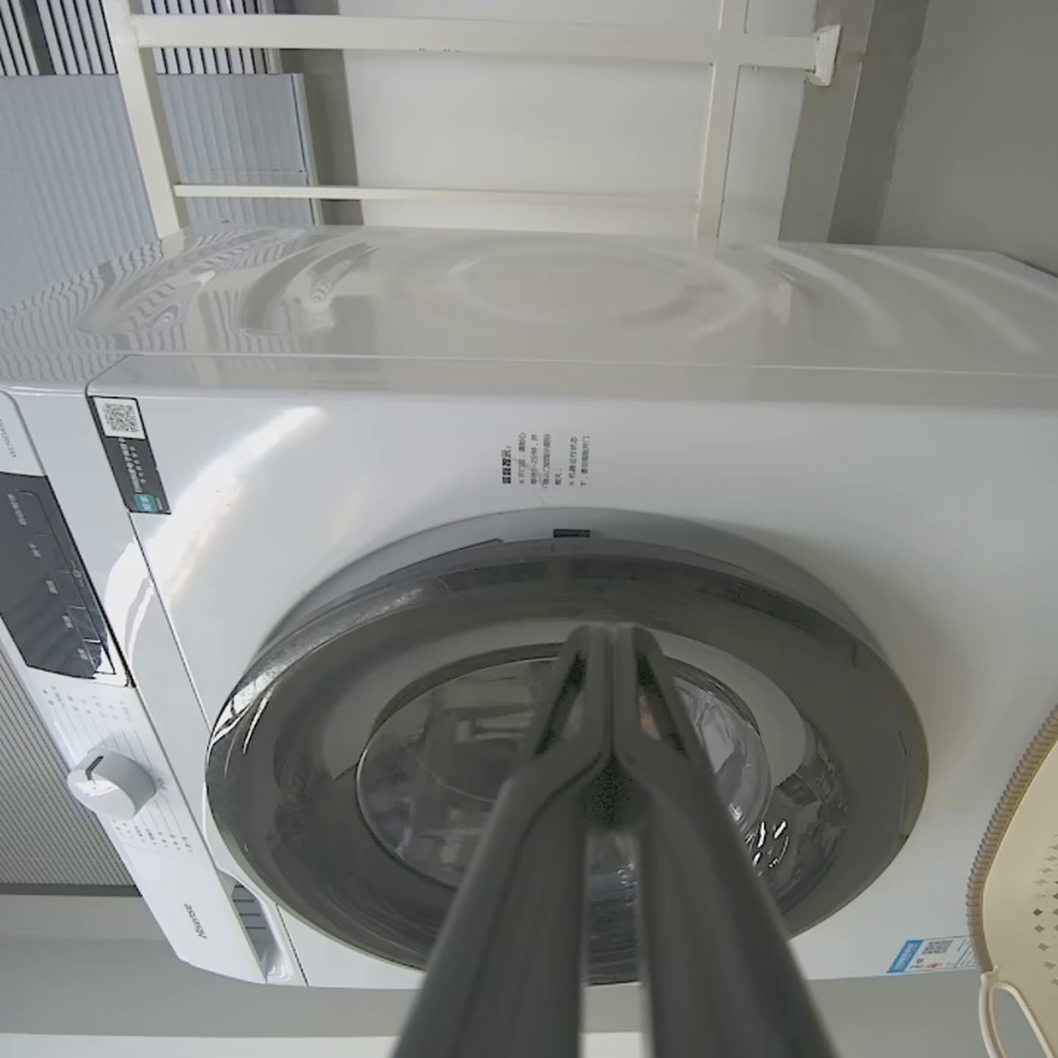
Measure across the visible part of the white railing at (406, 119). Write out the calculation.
True size ≈ 74.4 cm
Endpoints: (130, 119), (733, 119)
Size in the image = 733 - 130 = 603 px
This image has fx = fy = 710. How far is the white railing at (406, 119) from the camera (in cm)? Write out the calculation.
Depth = focal length · true size / size in the image = 710 · 74.4 / 603 = 87.6 cm
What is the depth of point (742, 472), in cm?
35.2
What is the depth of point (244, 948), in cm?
55.8
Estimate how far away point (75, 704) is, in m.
0.44
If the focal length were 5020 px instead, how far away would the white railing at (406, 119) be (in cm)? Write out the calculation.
Depth = focal length · true size / size in the image = 5020 · 74.4 / 603 = 619.4 cm
